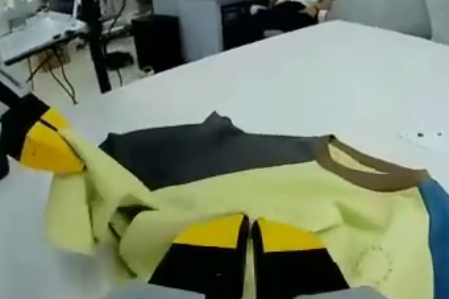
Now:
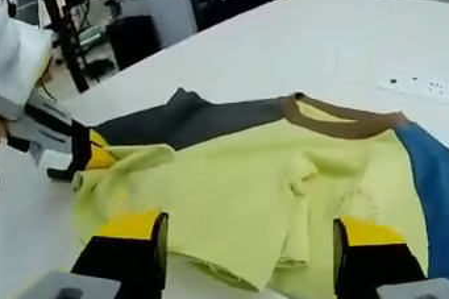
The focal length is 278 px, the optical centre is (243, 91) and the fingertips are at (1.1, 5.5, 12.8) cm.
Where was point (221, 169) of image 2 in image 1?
[252, 204]
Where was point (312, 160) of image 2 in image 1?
[339, 208]
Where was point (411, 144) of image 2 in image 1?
[431, 203]
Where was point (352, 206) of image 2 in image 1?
[370, 261]
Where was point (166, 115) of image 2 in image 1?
[199, 137]
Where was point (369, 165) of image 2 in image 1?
[392, 221]
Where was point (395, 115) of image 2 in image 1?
[421, 172]
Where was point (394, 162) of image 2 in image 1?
[415, 220]
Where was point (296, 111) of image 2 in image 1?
[327, 154]
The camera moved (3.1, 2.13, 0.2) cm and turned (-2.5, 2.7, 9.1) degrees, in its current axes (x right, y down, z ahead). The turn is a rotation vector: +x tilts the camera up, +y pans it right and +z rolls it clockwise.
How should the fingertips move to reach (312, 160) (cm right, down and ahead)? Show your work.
In image 1: (339, 208)
Lens distortion: too large to triangulate
Estimated depth ≈ 22.7 cm
Right of the camera ≈ 5.9 cm
Down from the camera ≈ 5.8 cm
Offset = (right, down, depth) - fingertips = (5.9, 5.8, 22.7) - (1.1, 5.5, 12.8) = (4.8, 0.3, 9.9) cm
Would closing now pinch that exact spot? no
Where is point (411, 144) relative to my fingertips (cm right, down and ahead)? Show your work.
In image 1: (431, 203)
Lens distortion: too large to triangulate
Estimated depth ≈ 21.6 cm
Right of the camera ≈ 15.2 cm
Down from the camera ≈ 4.7 cm
Offset = (right, down, depth) - fingertips = (15.2, 4.7, 21.6) - (1.1, 5.5, 12.8) = (14.1, -0.8, 8.8) cm
Would closing now pinch that exact spot? no
